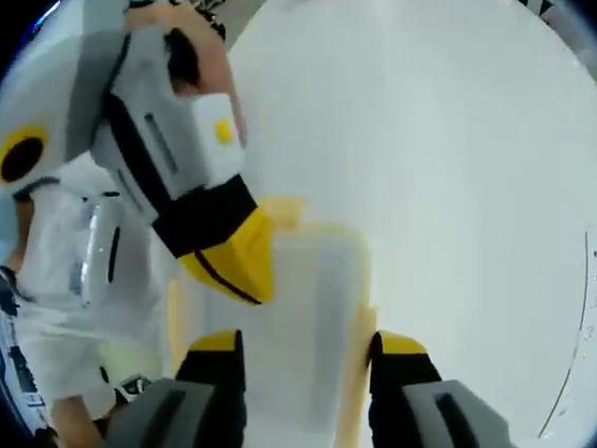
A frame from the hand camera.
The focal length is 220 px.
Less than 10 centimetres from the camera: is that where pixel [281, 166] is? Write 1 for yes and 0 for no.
0
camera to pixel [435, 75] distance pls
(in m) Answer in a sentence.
The camera is separated from pixel [435, 75] by 0.187 metres.
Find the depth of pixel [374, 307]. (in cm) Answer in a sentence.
The camera sees pixel [374, 307] at a depth of 16.2 centimetres.
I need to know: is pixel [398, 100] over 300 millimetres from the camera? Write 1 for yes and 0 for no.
0
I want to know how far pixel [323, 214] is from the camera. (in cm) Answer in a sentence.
The z-distance from the camera to pixel [323, 214] is 19.3 centimetres.
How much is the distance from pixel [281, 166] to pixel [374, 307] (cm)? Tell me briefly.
Straight-line distance, pixel [281, 166] to pixel [374, 307]: 15.9 centimetres.
